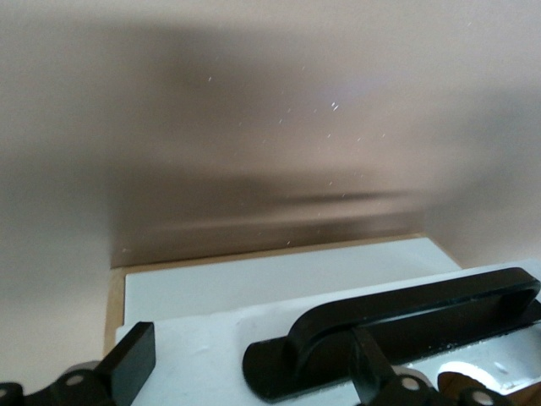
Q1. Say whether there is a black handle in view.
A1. Yes, there is.

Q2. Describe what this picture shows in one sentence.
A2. A black handle is mounted on a white panel with a tan edge behind it, seen against a shiny greyish-brown surface, with black gripper fingers at the bottom of the view.

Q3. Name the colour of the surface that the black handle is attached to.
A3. White

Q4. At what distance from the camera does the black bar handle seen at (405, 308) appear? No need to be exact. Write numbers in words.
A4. Seventeen centimetres

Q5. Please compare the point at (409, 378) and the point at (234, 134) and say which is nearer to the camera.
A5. The point at (409, 378)

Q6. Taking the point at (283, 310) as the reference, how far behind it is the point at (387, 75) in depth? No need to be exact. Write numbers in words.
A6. Six centimetres

